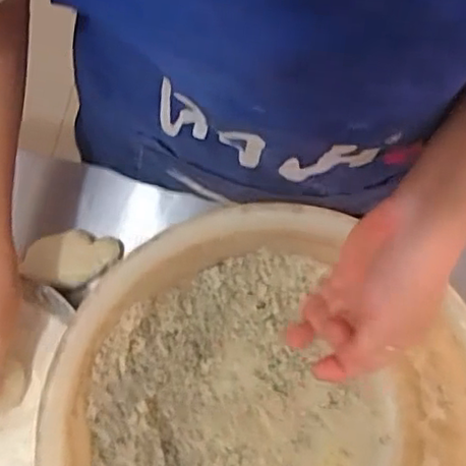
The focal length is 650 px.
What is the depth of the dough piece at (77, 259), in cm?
60.5
